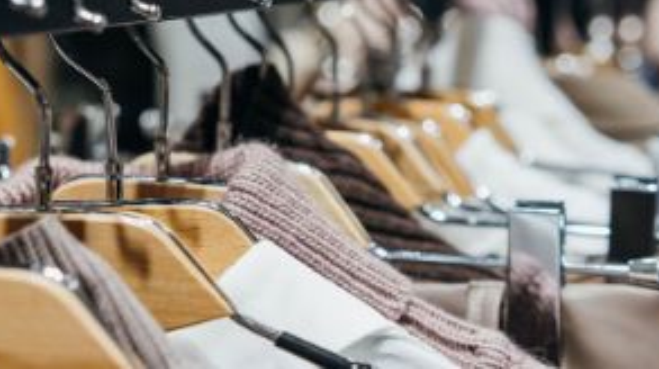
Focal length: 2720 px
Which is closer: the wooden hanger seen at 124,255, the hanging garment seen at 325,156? the wooden hanger
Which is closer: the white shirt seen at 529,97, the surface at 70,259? the surface at 70,259
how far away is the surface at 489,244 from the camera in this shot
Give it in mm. 1344 mm
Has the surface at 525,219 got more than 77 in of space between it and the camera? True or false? false
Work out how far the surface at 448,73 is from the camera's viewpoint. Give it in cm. 178.9 cm
